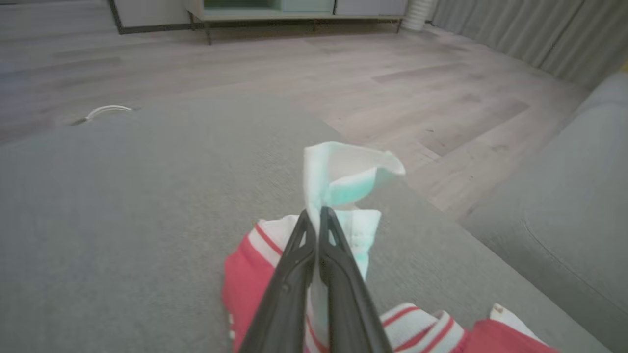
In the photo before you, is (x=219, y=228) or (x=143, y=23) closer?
(x=219, y=228)

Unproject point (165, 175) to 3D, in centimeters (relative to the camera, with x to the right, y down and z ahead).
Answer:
(-15.6, -2.1, 25.0)

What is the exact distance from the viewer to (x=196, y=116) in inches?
13.56

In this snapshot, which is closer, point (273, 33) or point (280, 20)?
point (273, 33)

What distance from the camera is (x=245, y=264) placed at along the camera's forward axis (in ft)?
0.564

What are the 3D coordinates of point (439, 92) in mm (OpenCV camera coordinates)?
(795, -655, 1511)

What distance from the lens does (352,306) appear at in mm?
60

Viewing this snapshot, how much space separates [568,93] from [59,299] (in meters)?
3.139

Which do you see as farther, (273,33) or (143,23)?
(273,33)

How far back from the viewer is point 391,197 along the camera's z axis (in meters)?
0.281

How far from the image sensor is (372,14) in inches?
82.57

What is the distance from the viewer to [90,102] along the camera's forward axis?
3.198 feet

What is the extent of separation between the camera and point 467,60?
7.066 ft

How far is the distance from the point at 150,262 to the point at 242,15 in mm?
1834

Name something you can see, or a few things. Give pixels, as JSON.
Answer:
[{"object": "garment", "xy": [343, 166]}]

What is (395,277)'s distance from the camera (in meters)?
0.202

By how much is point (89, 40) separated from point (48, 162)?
1.832 m

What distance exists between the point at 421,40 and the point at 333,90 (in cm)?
176.1
